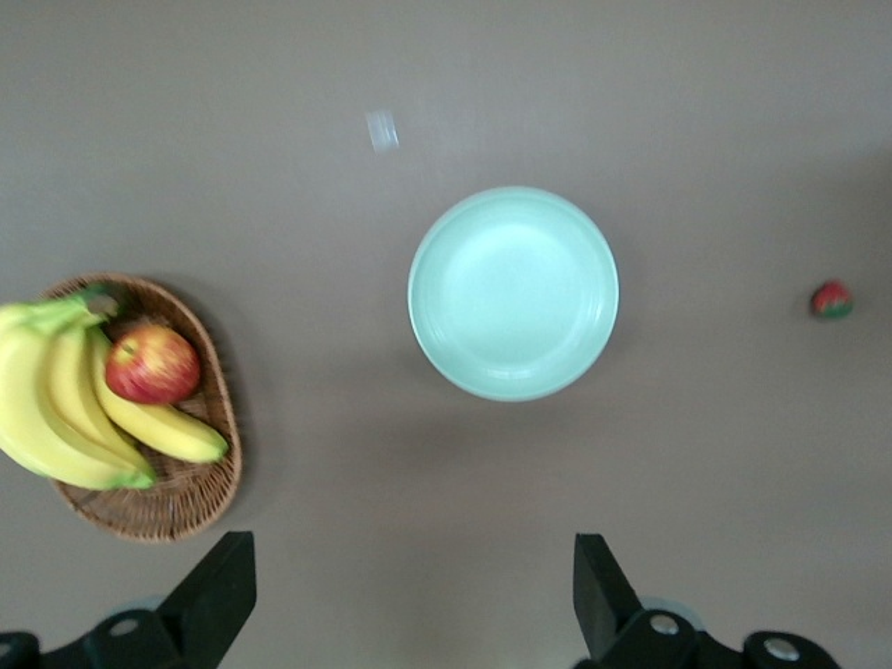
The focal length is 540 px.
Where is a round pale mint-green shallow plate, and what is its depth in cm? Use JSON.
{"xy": [512, 278], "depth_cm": 52.5}
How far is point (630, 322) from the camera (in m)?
0.53
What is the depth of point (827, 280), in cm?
52.2
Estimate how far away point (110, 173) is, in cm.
51.5
